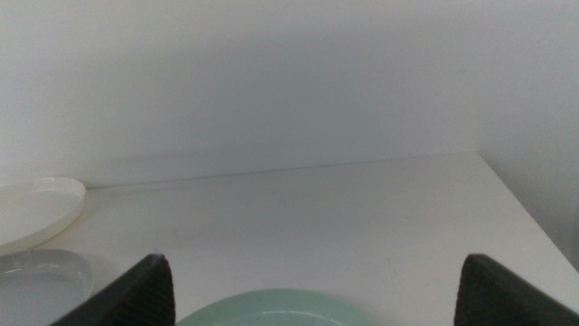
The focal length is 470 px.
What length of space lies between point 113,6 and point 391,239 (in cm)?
43.0

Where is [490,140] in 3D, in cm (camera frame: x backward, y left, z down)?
(-64.2, -27.2, -3.0)

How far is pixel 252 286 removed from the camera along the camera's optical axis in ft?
1.410

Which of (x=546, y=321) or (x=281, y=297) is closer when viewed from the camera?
(x=546, y=321)

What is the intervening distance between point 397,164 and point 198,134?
0.277m

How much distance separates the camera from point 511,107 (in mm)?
623

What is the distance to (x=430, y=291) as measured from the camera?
39.8cm

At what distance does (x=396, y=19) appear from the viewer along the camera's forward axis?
1.902 ft

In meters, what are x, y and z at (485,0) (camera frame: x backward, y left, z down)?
(-0.570, -0.234, -0.195)

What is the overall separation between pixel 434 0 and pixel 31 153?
22.58 inches

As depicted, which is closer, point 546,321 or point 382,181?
point 546,321

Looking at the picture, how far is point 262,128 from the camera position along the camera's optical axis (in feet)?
2.097

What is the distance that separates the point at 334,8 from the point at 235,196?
0.871 ft

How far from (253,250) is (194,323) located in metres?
0.125

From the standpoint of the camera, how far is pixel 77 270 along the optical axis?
0.480 meters

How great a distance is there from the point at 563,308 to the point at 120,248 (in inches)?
19.44

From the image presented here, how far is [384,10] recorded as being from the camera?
576 mm

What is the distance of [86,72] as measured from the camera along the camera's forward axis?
61.1 centimetres

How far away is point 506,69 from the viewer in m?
0.603

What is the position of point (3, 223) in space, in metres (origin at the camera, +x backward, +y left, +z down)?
(-0.604, 0.370, 0.079)

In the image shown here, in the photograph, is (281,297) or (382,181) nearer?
(281,297)

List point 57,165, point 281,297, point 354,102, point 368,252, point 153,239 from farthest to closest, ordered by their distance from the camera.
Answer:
1. point 57,165
2. point 354,102
3. point 153,239
4. point 368,252
5. point 281,297

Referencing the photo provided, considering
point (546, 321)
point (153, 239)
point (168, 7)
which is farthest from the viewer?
point (168, 7)
